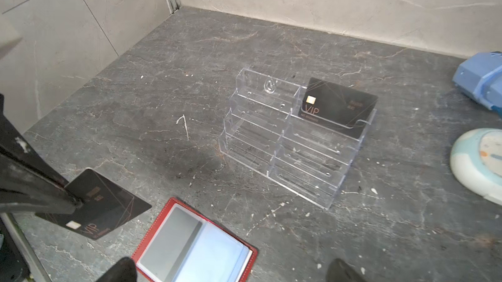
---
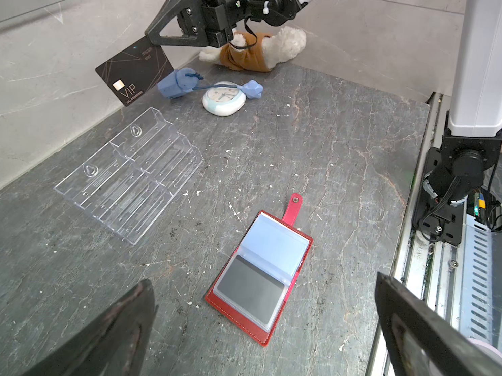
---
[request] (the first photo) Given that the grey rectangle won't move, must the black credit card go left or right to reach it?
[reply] left
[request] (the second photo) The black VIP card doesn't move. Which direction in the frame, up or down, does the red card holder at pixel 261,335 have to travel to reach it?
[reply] up
